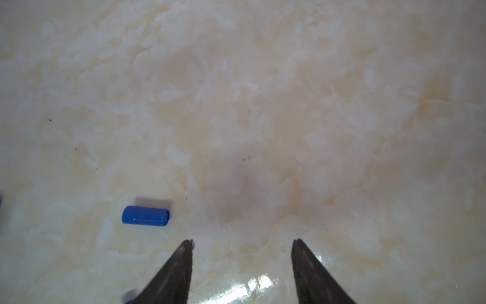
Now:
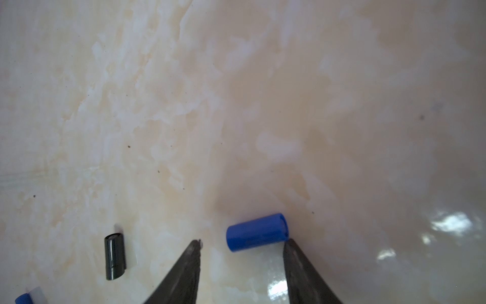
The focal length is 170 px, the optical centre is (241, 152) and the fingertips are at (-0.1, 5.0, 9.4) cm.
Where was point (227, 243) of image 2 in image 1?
[121, 217]
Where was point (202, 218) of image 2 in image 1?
[105, 194]
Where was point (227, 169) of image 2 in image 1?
[139, 161]
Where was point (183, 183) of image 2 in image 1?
[98, 163]
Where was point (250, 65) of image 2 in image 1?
[175, 103]
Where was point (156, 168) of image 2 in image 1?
[75, 146]
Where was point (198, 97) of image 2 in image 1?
[133, 106]
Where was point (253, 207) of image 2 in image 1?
[150, 191]
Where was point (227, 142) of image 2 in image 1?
[145, 143]
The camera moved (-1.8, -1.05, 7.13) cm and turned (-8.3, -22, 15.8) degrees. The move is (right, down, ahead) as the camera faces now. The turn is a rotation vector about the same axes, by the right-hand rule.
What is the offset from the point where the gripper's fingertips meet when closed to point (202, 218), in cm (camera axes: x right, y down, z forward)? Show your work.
Same point in image 1: (105, 194)
Lens distortion: small
Without the rotation = (105, 194) rotated by (8.3, 22, -15.8) degrees = (201, 184)
Parallax in y = 184 - 218 = -34 px
Pixels from centre = 184 - 152 = 32 px
Depth = (focal length * move down - pixels from centre * move ahead) / parallax = (170 * (-1.05) - 32 * 7.13) / (-34) = (-178.5 - 228.16) / (-34) = -406.66 / (-34) = 12.0 cm
Right of the camera ~ -2.7 cm
Down from the camera ~ 4.3 cm
Offset = (right, down, depth) - fingertips = (-2.7, 4.3, 12.0) - (-0.1, 5.0, 9.4) = (-2.6, -0.7, 2.6) cm
Between the fingers? no
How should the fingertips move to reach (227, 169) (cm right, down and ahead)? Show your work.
Same point in image 1: (139, 161)
Lens distortion: small
Without the rotation = (139, 161) rotated by (8.3, 22, -15.8) degrees = (216, 152)
Parallax in y = 152 - 169 = -17 px
Pixels from centre = 152 - 152 = 0 px
Depth = (focal length * move down - pixels from centre * move ahead) / parallax = (170 * (-1.05) - 0 * 7.13) / (-17) = (-178.5 - 0) / (-17) = -178.5 / (-17) = 10.5 cm
Right of the camera = (x - centre x) * depth / focal length = (227 - 241) * 10.5 / 170 = -0.9 cm
Down from the camera = (y - centre y) * depth / focal length = (169 - 152) * 10.5 / 170 = 1.1 cm
Offset = (right, down, depth) - fingertips = (-0.9, 1.1, 10.5) - (-0.1, 5.0, 9.4) = (-0.8, -3.9, 1.1) cm
Between the fingers? no
